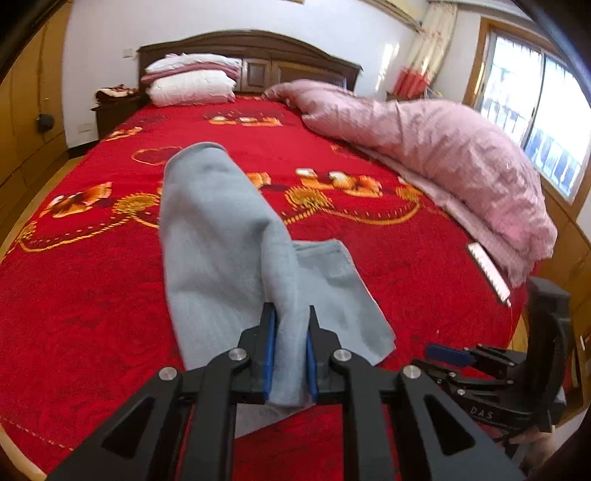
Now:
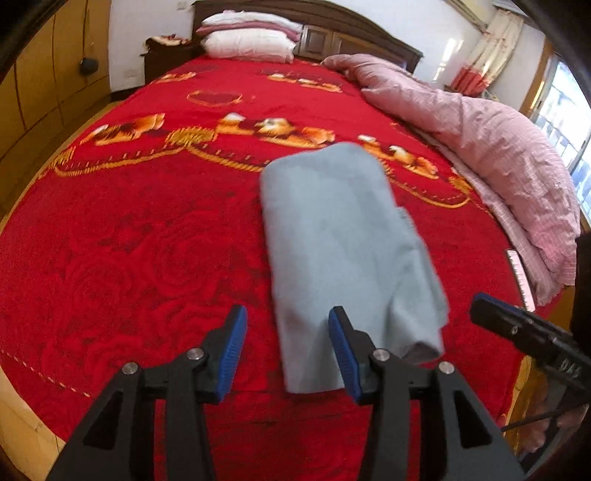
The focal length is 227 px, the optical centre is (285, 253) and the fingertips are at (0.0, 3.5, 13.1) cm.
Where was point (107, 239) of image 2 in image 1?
[75, 316]
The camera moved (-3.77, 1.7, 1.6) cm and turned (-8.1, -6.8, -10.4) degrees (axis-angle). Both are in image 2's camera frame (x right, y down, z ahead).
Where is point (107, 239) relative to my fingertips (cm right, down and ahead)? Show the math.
Match in image 1: (75, 316)
Lens distortion: too large to triangulate
Depth by eye ≈ 17.2 cm
Right of the camera ≈ -17.5 cm
Down from the camera ≈ -1.4 cm
From the fingertips = (right, down, depth) − fingertips = (-17.5, -1.4, 17.2) − (0.0, 3.5, 13.1) = (-17.5, -4.9, 4.1) cm
Between the fingers? no
